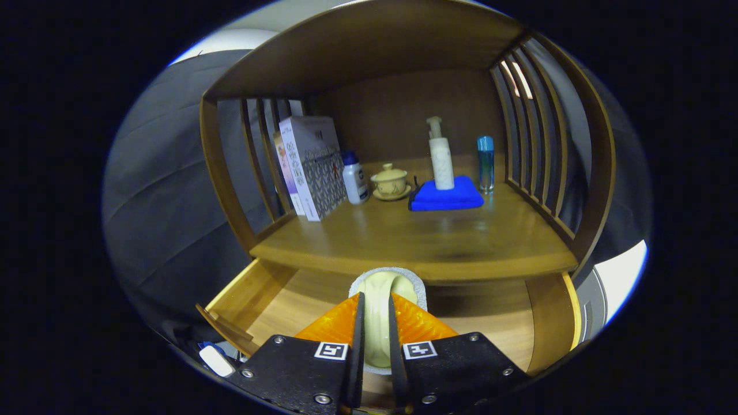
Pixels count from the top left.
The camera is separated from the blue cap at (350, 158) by 39 centimeters.
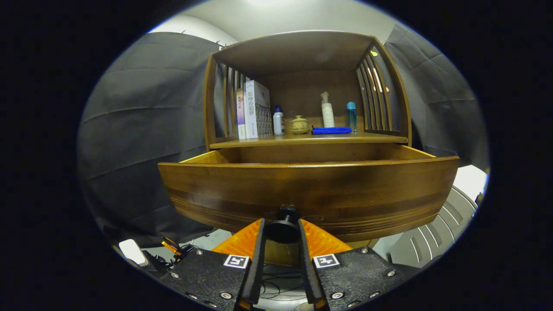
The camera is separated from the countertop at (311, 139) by 30 centimeters.
